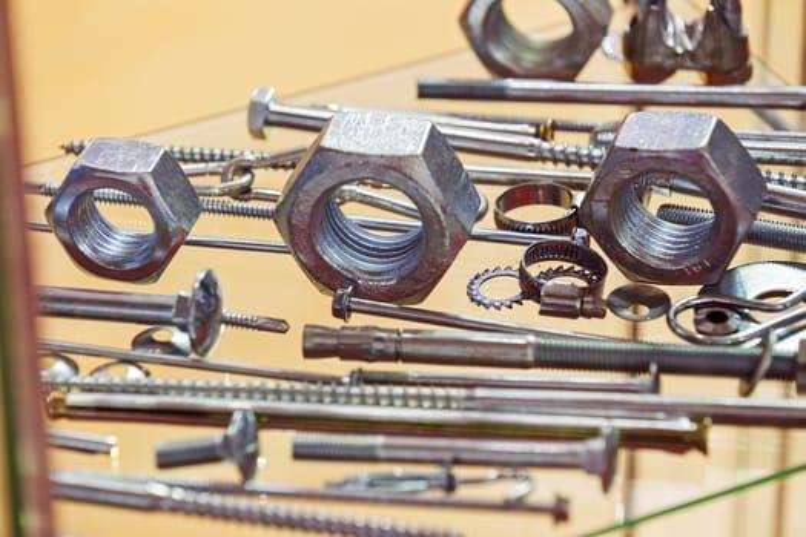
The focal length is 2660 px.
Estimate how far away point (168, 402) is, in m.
0.763
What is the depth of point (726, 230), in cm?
79.9
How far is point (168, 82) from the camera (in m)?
1.252
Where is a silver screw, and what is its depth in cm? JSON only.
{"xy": [538, 352], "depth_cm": 78.1}
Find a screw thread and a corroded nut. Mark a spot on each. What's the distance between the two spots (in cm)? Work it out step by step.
Screw thread: at (270, 392), depth ~ 76.1 cm
Corroded nut: at (390, 166), depth ~ 78.7 cm
Difference across the image ~ 7.4 cm
Depth difference = 78.7 - 76.1 = 2.6 cm
Straight-line distance = sqrt(difference across the image**2 + depth difference**2) = sqrt(7.4**2 + 2.6**2) = 7.8 cm
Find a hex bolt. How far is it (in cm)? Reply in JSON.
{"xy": [445, 125], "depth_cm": 94.0}
